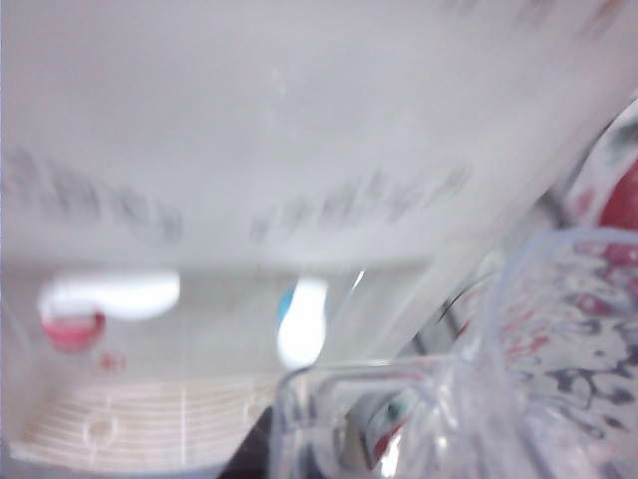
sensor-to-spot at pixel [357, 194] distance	17cm
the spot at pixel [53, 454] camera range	33cm
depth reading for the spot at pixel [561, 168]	19cm
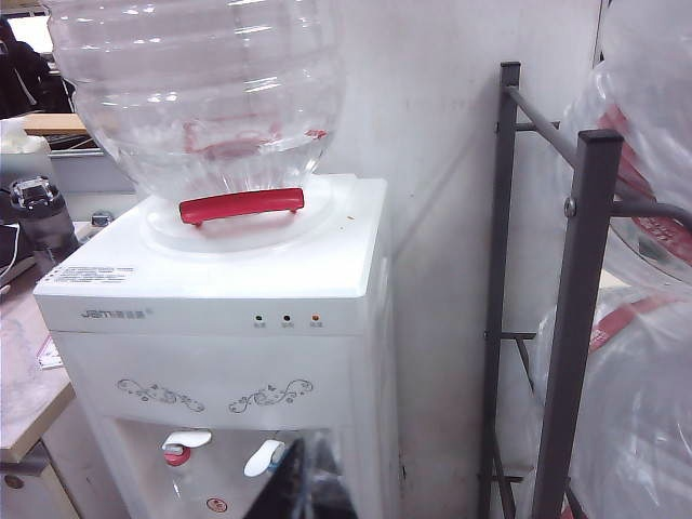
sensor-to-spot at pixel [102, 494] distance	69cm
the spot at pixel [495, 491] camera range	89cm
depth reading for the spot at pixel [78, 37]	36cm
